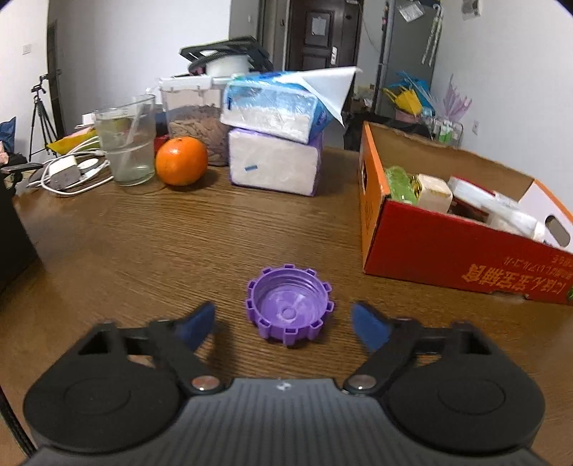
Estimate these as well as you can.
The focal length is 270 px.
Find the distance between the point at (303, 309) and the camera.
A. 16 centimetres B. 45 centimetres C. 27 centimetres

A

Give an estimate of the distance between the point at (289, 289) and the point at (303, 309). (Unit: centimetres) A rough figure will do.

2 centimetres

Camera-to-point at (485, 311) range?
A. 10 centimetres B. 18 centimetres

B

Find the distance between the point at (316, 237) and the camera.
A. 11 centimetres B. 17 centimetres C. 8 centimetres D. 24 centimetres

D

